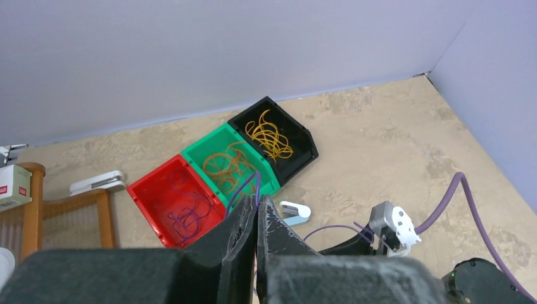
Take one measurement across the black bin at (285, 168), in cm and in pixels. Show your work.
Real size ≈ 18.3 cm
Edges: (251, 106), (302, 168)
Size in pixels = √((302 - 251)² + (168 - 106)²) = 80 px
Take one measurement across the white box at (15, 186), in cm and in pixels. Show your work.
Real size ≈ 6.1 cm
Edges: (15, 165), (15, 206)
Size in pixels = 206 - 165 = 41 px
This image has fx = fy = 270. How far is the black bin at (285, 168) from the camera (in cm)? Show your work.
Distance from the camera = focal length × real size / size in pixels = 270 × 18.3 / 80 = 61.8 cm
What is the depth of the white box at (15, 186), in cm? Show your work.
Distance from the camera = focal length × real size / size in pixels = 270 × 6.1 / 41 = 40.2 cm
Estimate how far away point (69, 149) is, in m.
0.638
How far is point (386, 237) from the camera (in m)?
0.309
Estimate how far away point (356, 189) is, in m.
0.618
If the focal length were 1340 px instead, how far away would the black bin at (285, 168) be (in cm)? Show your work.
Distance from the camera = focal length × real size / size in pixels = 1340 × 18.3 / 80 = 306.5 cm
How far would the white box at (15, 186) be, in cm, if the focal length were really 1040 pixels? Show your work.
Distance from the camera = focal length × real size / size in pixels = 1040 × 6.1 / 41 = 154.7 cm
